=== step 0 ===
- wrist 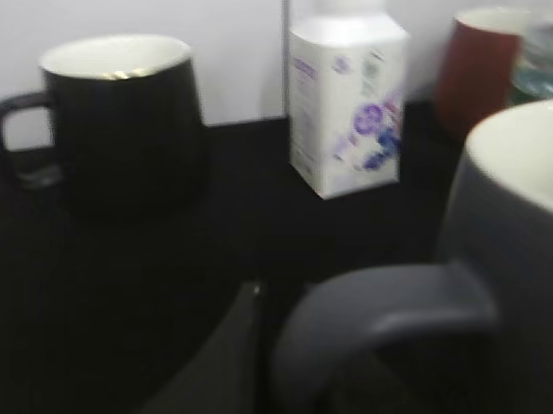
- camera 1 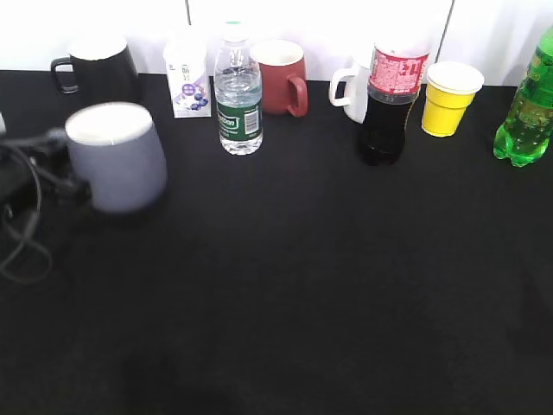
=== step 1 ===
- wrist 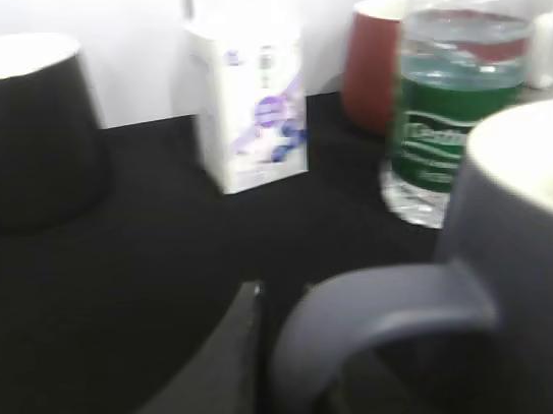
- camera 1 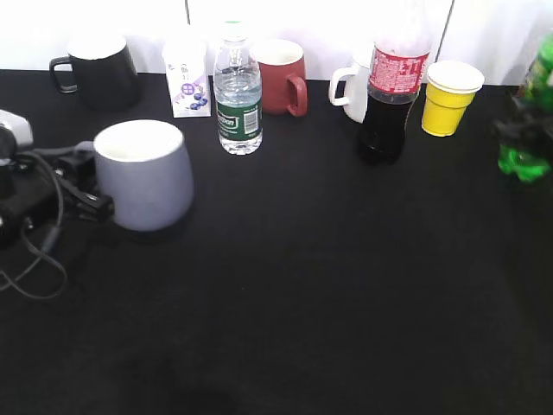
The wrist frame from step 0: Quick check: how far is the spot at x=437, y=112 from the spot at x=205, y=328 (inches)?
approximately 9.7 inches

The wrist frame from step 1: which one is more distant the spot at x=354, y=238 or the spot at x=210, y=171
the spot at x=210, y=171

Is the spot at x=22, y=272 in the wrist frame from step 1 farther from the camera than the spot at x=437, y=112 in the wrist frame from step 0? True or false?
false

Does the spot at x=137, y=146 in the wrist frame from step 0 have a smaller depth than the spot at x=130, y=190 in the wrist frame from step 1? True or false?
true

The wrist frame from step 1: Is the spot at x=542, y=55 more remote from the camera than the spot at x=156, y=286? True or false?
true

